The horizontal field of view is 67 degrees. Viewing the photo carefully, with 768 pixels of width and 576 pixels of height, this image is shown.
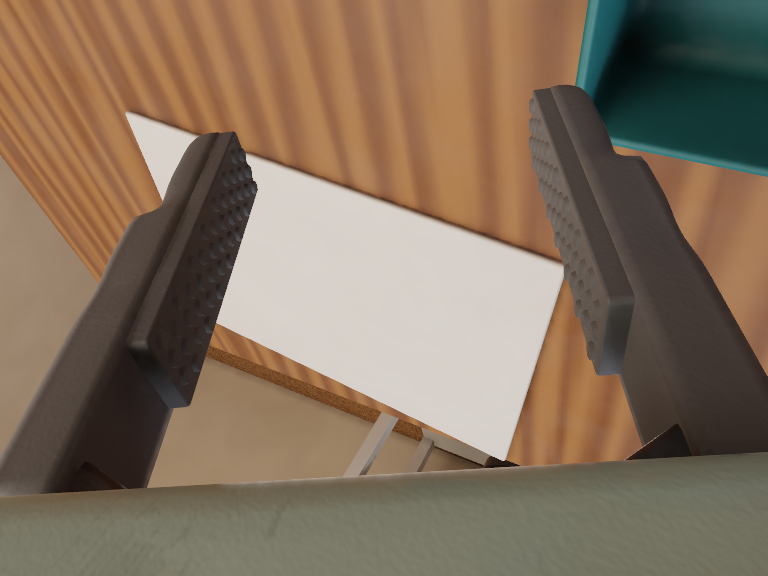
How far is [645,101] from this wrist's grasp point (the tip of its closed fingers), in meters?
0.09

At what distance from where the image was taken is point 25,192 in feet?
8.40

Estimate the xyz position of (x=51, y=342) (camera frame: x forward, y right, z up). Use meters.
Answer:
(2.827, -1.611, -0.264)

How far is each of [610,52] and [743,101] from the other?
0.130ft

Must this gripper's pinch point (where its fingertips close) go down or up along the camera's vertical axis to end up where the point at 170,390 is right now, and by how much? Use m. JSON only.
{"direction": "down", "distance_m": 0.051}

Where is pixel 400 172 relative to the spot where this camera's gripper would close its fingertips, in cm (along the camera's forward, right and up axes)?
(15.4, 0.8, 2.1)

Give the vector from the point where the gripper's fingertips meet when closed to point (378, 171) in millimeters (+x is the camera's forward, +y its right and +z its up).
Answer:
(161, -3, 23)

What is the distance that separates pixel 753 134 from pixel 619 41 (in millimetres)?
50

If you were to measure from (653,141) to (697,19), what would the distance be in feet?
0.15

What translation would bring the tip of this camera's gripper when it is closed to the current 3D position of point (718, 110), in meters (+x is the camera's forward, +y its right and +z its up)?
(0.035, 0.094, 0.015)

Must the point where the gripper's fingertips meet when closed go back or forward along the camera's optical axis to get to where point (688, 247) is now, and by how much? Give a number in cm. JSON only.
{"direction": "back", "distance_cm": 5.3}

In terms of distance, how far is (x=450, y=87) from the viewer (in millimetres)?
236

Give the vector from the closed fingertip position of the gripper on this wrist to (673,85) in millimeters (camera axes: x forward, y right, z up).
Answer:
(45, 87, 25)

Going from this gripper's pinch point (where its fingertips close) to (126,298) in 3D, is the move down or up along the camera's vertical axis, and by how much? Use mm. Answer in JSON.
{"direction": "down", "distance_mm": 37}

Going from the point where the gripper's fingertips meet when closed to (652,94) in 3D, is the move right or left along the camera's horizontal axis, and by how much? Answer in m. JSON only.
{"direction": "right", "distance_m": 0.079}

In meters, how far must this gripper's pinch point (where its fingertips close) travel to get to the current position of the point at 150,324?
0.07

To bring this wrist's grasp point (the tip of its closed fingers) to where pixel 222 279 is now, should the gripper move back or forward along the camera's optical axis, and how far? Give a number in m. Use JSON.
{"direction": "back", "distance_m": 0.021}

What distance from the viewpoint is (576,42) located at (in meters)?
0.20

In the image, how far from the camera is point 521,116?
0.751 feet

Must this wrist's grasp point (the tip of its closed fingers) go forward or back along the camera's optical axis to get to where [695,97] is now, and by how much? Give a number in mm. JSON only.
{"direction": "forward", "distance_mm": 40}
